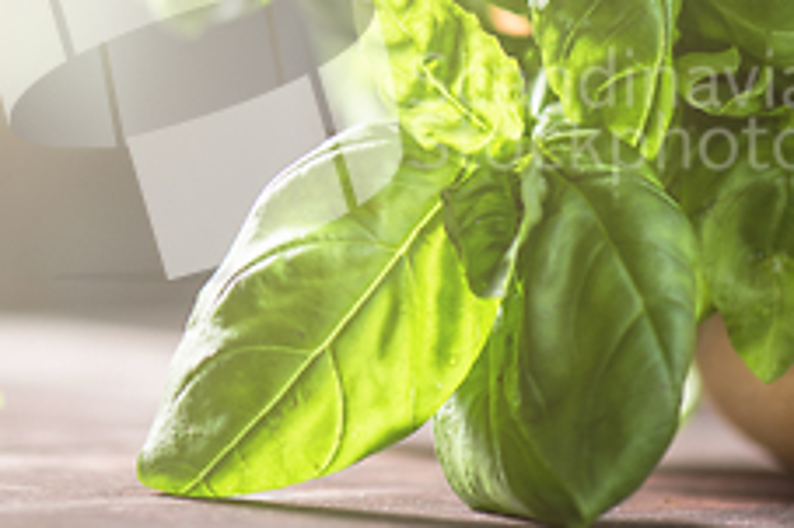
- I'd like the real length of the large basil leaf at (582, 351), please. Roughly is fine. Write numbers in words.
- Six centimetres
